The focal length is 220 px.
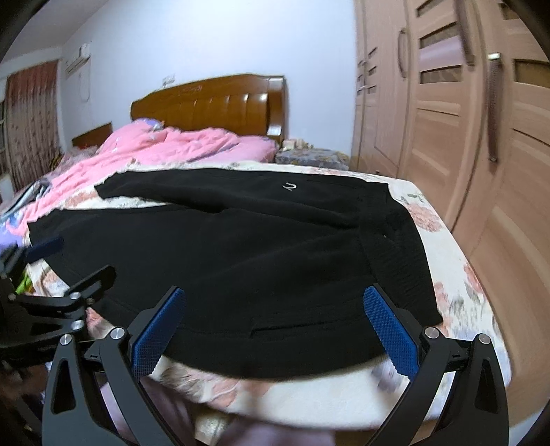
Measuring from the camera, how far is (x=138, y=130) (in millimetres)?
1495

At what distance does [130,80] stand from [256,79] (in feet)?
5.520

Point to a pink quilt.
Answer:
[158,150]

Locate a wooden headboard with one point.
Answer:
(211,101)

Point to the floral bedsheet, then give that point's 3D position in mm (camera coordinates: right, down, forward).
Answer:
(458,261), at (309, 63, 260)

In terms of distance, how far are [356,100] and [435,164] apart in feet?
4.587

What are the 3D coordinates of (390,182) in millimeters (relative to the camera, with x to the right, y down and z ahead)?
(320, -115, 530)

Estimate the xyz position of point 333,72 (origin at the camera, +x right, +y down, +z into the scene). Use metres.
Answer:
(0.479, -1.256, 1.429)

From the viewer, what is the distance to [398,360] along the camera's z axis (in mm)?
63

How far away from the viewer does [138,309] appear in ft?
0.625

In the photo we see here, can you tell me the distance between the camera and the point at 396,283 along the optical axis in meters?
0.205

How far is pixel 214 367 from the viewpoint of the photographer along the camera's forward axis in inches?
5.94

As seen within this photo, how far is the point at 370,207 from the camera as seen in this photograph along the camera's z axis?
35.1 cm

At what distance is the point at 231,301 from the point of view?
0.207 meters

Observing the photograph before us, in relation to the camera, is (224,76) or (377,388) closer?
(377,388)

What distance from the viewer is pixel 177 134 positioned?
1.479 meters

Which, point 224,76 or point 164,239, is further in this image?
point 224,76

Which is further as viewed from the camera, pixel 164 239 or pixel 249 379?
pixel 164 239

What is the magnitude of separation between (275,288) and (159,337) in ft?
0.514

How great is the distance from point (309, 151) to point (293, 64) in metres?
0.811
